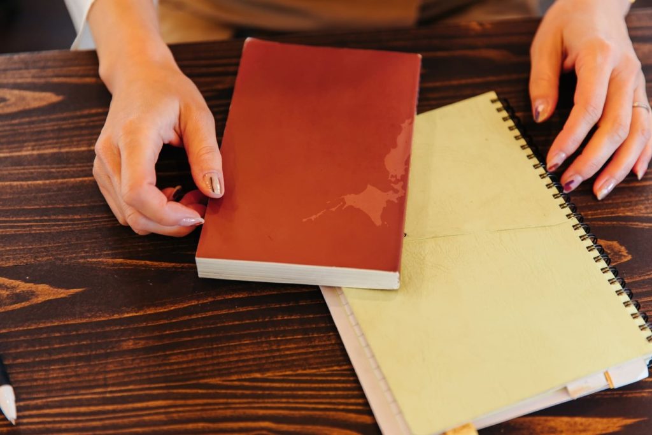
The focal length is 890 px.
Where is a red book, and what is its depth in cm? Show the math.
Location: (314, 167)
Endpoints: (280, 281), (349, 50)
Apparent span = √((349 − 280)² + (281 − 50)²) = 241 px
Physical span ≈ 17.5 cm
Depth = focal length × physical span / apparent span = 890 × 17.5 / 241 = 64.6 cm
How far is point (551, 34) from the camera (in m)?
0.747
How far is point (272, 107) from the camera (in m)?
0.675
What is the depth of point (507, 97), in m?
0.741
